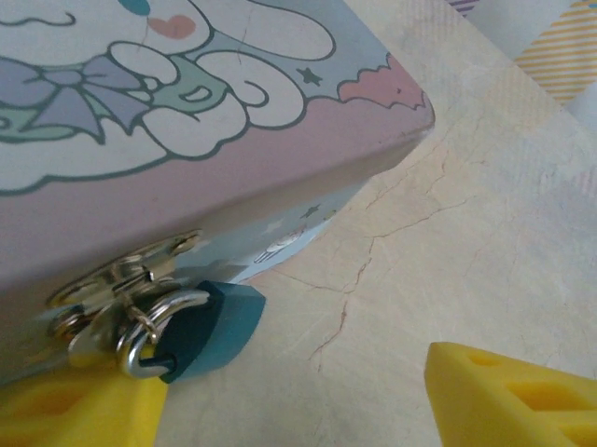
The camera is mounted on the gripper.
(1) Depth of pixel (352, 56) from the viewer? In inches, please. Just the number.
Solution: 3.4
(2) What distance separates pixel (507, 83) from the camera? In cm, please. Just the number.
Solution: 38.2
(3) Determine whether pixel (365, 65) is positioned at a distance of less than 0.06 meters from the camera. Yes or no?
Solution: No.
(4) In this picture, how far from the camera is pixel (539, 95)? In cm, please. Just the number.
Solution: 40.9
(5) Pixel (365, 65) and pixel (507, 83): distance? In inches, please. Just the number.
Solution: 14.9
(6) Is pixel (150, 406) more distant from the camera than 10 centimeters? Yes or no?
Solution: No.
